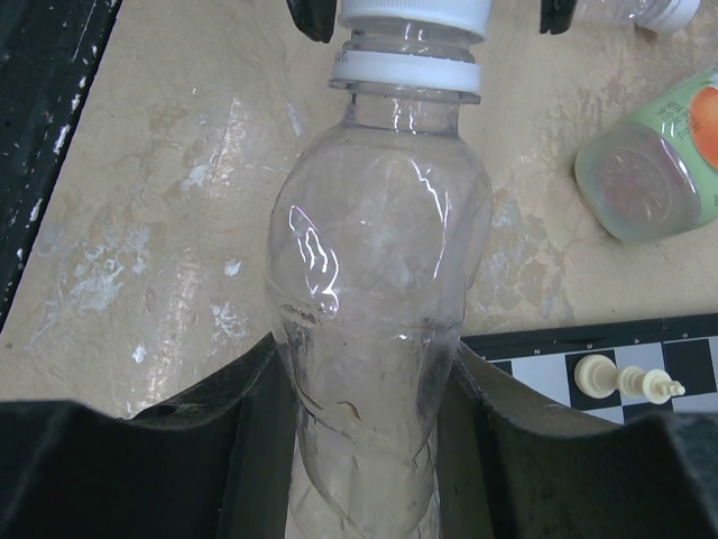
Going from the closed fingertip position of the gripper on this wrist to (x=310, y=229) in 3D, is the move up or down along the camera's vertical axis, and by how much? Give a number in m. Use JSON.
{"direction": "up", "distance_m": 0.027}

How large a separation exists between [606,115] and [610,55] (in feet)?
0.159

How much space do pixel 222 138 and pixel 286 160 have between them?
4.0cm

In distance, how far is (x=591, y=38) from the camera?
32.5 cm

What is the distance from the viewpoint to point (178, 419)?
69mm

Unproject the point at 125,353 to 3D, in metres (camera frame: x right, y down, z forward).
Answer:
(-0.136, 0.043, 0.245)

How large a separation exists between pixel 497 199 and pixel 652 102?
100 mm

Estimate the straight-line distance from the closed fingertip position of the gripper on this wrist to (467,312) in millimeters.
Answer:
148

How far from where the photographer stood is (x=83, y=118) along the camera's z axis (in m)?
0.254

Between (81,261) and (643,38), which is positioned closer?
(81,261)

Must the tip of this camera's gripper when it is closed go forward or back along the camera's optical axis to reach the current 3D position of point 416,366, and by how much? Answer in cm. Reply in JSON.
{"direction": "back", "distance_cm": 5.8}

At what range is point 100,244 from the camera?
24.9 cm

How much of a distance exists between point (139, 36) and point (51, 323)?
0.582 ft

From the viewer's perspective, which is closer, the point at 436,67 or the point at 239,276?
the point at 436,67

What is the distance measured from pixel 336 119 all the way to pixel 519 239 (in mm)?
145

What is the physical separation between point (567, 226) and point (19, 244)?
1.099 feet

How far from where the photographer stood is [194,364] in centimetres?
25.1

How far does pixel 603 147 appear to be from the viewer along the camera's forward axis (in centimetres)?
27.0

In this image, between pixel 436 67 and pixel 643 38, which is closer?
pixel 436 67

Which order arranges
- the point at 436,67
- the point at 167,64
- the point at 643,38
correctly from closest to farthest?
the point at 436,67, the point at 167,64, the point at 643,38

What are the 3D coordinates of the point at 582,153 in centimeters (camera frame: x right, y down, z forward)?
(14.2, -8.1, 28.9)

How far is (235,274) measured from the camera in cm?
26.0

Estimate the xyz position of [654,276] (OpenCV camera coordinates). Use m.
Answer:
(0.204, 0.000, 0.311)

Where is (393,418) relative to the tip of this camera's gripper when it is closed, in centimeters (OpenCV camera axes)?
(0.7, 1.2, -5.7)

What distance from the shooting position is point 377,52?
81 mm

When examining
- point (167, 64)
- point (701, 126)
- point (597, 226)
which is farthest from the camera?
point (597, 226)

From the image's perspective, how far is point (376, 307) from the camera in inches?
3.40
